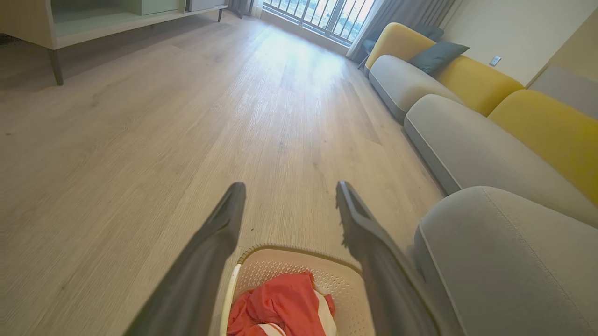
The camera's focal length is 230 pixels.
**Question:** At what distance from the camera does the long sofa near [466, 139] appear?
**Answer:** 1205 mm

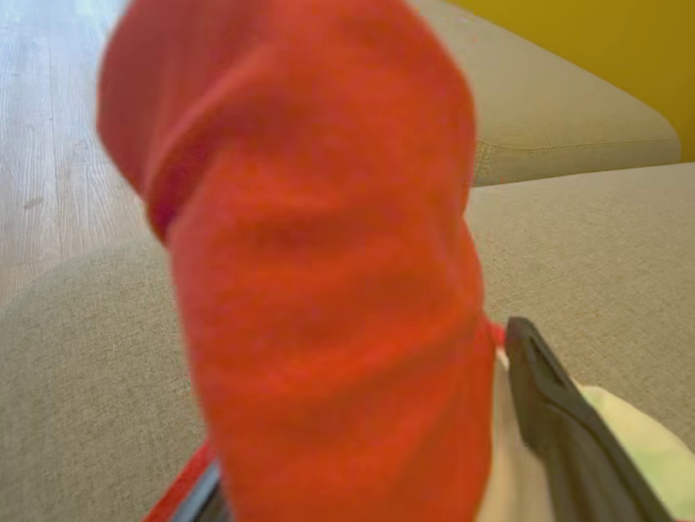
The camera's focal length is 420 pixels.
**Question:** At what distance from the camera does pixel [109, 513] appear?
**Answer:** 150 mm

